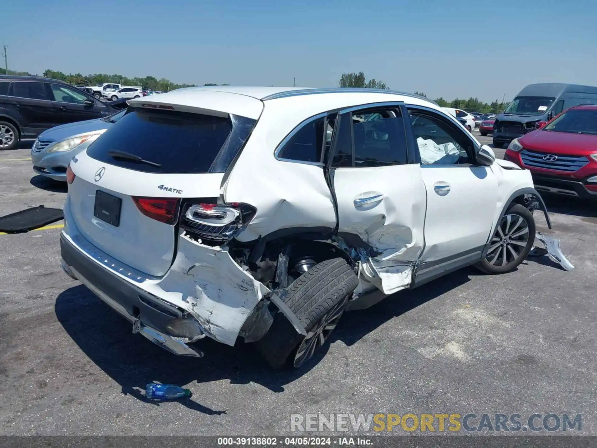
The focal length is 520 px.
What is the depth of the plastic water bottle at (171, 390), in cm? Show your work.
Edges: (145, 391), (191, 393)
Real size ≈ 27.3 cm
Size in pixels = √((191 − 145)² + (393 − 391)²) = 46 px
Distance from the camera = focal length × real size / size in pixels = 520 × 27.3 / 46 = 308.6 cm
